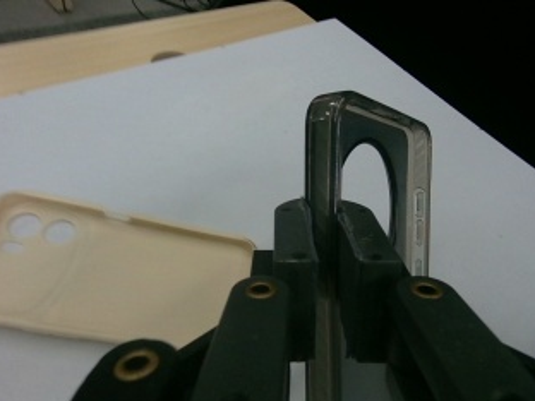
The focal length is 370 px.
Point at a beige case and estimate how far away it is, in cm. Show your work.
Location: (88, 280)
Endpoints: (79, 339), (106, 214)
Size in pixels = √((106 − 79)² + (339 − 214)²) = 128 px
Real size ≈ 8.2 cm
Distance = focal length × real size / size in pixels = 370 × 8.2 / 128 = 23.7 cm
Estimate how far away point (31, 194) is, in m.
0.237
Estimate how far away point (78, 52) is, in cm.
37.3
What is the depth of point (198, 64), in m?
0.377
